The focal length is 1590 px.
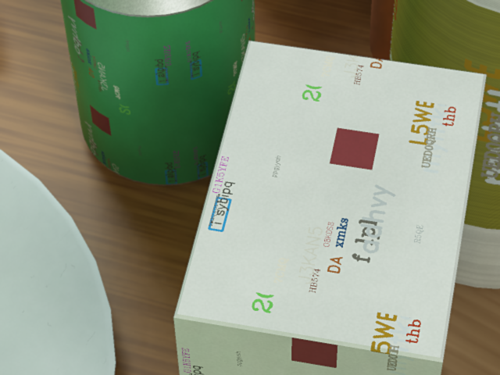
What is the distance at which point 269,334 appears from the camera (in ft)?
1.371

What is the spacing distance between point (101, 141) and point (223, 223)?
0.697ft

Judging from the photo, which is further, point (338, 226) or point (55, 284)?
point (55, 284)

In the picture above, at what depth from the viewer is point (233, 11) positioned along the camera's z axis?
1.928 ft

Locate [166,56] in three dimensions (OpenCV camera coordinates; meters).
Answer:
(-0.031, -0.048, 0.586)

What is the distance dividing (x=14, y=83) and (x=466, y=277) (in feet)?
0.701

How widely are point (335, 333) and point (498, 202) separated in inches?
6.99

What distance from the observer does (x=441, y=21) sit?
51.8 cm

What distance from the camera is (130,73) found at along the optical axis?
1.952ft

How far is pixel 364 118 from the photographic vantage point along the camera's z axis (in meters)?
0.459

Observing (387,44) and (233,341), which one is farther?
(387,44)

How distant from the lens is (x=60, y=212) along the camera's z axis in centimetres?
62.4

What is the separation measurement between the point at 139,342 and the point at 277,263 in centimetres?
19.2

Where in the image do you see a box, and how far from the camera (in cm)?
(331, 219), 43.8 cm

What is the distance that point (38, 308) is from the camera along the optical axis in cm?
60.5

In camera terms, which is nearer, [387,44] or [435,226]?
[435,226]

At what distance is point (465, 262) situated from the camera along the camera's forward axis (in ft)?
2.006

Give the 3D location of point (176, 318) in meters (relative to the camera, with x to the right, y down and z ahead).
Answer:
(-0.019, 0.035, 0.421)
